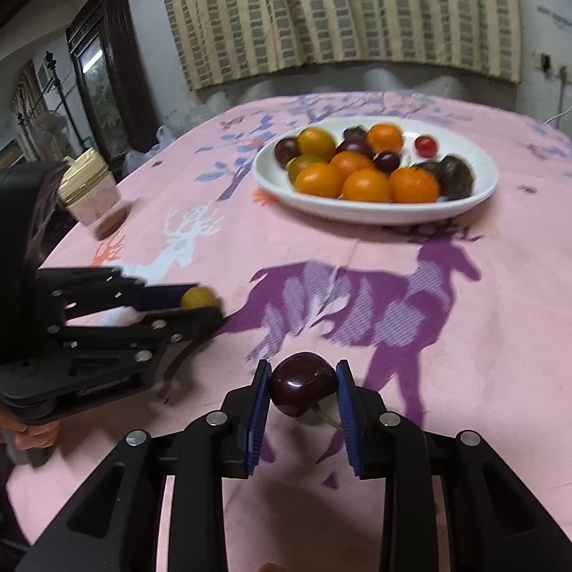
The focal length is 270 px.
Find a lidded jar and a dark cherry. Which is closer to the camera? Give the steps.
Lidded jar: at (91, 198), depth ≈ 25.8 cm
Dark cherry: at (301, 383), depth ≈ 10.2 cm
Compare the depths: 10.2 < 25.8
Answer: dark cherry
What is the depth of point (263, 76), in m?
0.89
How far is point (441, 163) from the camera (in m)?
0.19
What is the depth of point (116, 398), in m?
0.09
